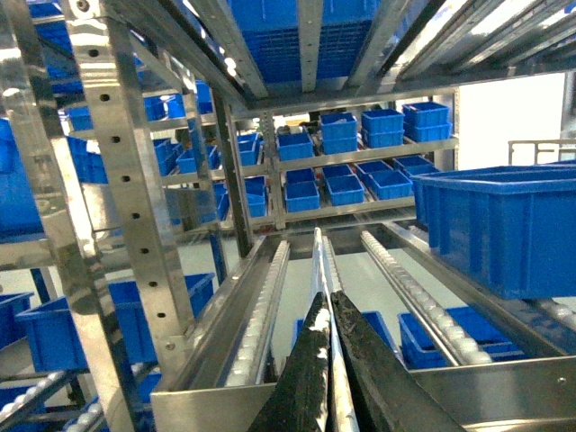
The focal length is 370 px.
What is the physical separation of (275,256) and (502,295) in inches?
27.63

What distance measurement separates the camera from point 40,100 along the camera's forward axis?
44.8cm

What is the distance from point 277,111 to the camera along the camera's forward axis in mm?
1174

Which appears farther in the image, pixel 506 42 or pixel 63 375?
pixel 63 375

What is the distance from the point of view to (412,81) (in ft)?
3.688

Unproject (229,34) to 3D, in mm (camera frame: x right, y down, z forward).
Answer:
(-118, -328, 620)

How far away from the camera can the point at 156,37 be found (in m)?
0.538

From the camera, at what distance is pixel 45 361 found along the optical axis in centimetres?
101.4

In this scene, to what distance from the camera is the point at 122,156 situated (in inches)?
18.16

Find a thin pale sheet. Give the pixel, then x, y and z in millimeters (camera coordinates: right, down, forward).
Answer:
(333, 379), at (7, 32, 74)

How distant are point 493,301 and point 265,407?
59.9 cm

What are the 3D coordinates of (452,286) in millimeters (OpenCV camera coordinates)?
(304, 122, 712)

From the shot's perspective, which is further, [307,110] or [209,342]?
[307,110]

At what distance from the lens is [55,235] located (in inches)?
18.41

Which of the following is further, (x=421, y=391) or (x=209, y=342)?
(x=209, y=342)

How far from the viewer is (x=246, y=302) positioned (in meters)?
0.803

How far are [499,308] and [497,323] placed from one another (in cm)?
2.4

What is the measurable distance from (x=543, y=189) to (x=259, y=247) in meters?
0.822
